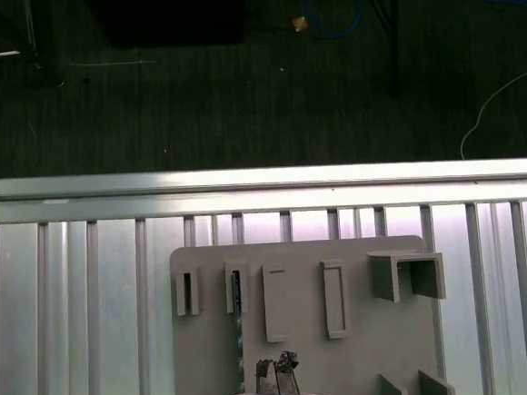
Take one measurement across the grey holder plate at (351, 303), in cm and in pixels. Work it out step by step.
Real size ≈ 21.0 cm
Edge pixels: (174, 343), (436, 332)
Size in pixels = √((436 - 174)² + (343 - 332)²) = 262 px
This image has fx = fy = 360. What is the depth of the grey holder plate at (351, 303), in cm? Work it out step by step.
Distance = focal length × real size / size in pixels = 360 × 21.0 / 262 = 28.9 cm
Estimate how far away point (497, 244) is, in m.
0.305
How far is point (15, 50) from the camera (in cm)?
101.5
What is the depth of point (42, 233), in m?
0.295
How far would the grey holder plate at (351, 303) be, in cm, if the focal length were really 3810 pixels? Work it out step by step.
Distance = focal length × real size / size in pixels = 3810 × 21.0 / 262 = 305.4 cm
